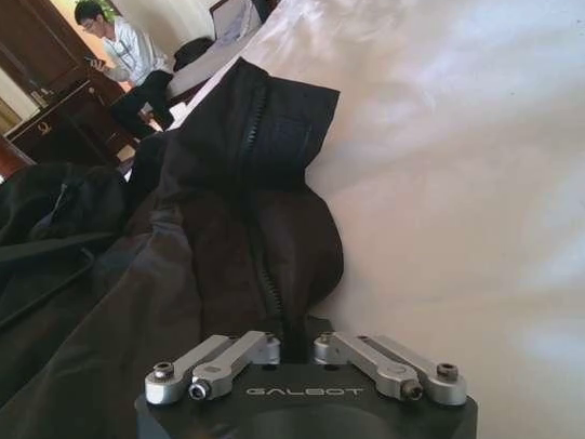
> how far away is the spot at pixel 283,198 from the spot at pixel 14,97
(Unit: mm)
~5096mm.
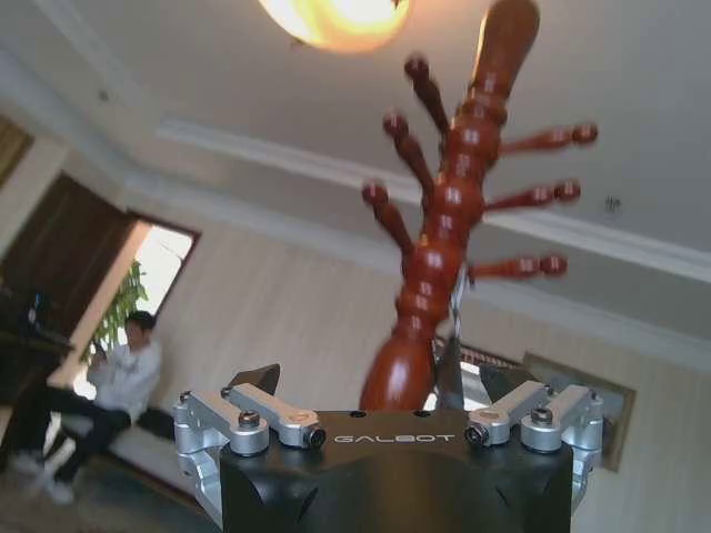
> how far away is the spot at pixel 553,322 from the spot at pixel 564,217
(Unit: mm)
~1158mm.
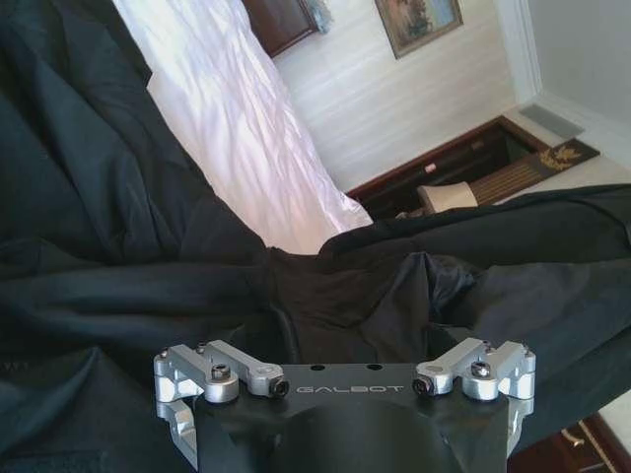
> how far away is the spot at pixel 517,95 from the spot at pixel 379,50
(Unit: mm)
~1437mm.
